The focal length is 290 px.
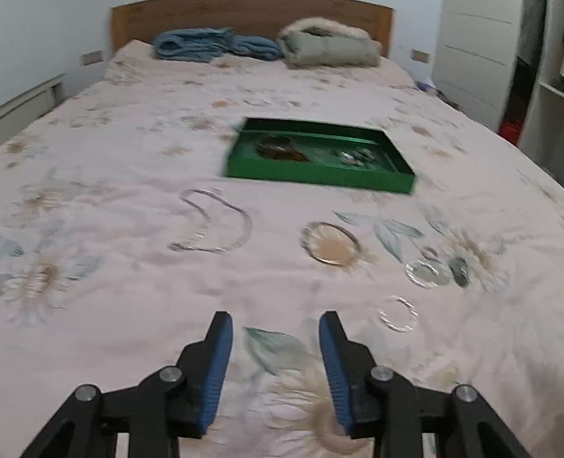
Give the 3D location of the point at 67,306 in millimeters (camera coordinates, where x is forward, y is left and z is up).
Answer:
(243, 229, -80)

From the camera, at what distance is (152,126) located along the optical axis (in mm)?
640

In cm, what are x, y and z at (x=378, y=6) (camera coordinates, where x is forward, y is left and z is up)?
(147.9, -65.7, 151.8)

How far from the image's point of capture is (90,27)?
1.29 metres

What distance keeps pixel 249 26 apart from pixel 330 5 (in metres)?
0.55

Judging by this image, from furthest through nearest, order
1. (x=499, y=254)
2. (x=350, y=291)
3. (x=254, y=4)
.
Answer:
(x=254, y=4) > (x=499, y=254) > (x=350, y=291)

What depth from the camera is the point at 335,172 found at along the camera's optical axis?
42.2 centimetres

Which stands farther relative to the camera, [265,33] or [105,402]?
[265,33]

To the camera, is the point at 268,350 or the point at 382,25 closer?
the point at 268,350

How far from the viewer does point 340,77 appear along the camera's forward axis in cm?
122.5

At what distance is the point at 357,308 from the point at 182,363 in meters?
0.21

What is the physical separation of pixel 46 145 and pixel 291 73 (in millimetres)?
1074

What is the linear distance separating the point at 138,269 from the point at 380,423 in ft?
0.96

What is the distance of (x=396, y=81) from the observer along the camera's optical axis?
4.363ft

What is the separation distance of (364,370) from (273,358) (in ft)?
0.53

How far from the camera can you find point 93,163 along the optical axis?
1.584ft

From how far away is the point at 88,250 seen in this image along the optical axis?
1.004 ft

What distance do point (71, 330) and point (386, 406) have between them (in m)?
0.29

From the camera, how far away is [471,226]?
15.00 inches

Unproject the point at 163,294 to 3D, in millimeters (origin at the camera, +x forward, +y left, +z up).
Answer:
(269, 117, -64)

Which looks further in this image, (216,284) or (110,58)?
(110,58)

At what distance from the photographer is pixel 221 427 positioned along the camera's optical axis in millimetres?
179

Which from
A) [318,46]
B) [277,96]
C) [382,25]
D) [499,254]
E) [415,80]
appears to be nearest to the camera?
[499,254]
